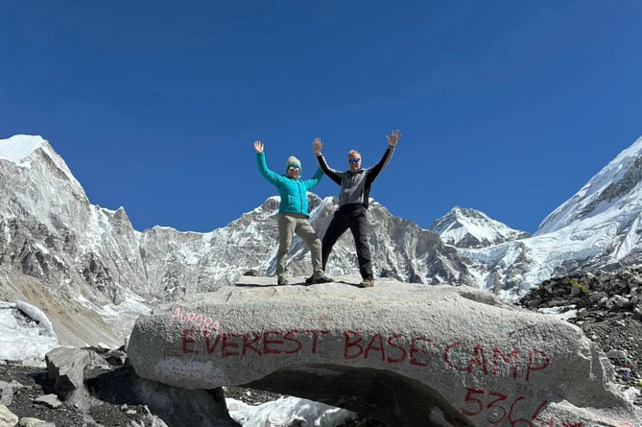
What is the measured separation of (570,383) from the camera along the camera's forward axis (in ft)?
27.4

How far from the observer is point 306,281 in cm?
1027

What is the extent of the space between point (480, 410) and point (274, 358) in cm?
328

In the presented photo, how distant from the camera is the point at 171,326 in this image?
8.46 meters

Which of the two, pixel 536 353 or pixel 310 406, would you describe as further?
pixel 310 406

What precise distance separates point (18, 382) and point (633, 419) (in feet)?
32.1

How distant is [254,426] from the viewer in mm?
12039

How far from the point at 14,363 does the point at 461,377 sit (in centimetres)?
869

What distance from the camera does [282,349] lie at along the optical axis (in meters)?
8.41

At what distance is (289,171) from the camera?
34.4ft

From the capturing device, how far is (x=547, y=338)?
8.30 metres

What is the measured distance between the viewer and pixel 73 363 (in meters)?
8.65

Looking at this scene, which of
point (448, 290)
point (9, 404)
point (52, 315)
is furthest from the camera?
point (52, 315)

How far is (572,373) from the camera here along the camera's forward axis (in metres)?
8.28

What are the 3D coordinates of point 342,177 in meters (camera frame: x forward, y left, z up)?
(10.42, -0.41, 0.69)

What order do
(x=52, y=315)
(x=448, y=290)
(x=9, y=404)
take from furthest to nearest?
1. (x=52, y=315)
2. (x=448, y=290)
3. (x=9, y=404)

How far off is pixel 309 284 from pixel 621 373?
799cm

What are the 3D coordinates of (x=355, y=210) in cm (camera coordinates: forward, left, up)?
(1005, -65, 5)

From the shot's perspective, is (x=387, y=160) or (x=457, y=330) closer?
(x=457, y=330)

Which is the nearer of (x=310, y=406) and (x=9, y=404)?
(x=9, y=404)

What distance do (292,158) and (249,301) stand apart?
3256 mm

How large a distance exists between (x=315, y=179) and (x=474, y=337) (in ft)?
14.2

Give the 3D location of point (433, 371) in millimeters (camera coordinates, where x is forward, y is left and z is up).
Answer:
(8312, -1740, -2453)
